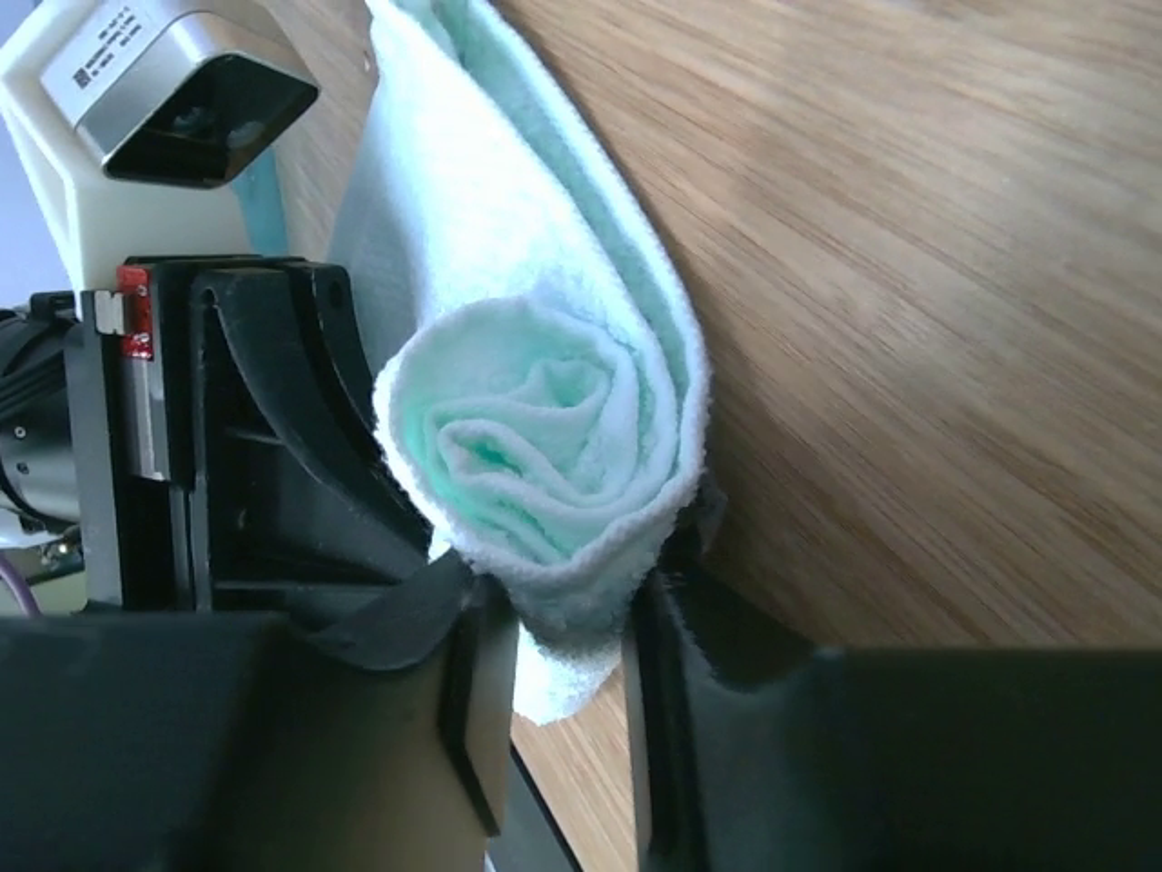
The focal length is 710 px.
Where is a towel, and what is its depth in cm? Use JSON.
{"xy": [531, 326], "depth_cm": 13.2}
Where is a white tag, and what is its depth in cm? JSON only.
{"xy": [118, 31], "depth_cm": 15.0}
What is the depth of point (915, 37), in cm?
7.7
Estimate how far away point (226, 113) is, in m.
0.168
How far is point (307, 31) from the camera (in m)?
0.262
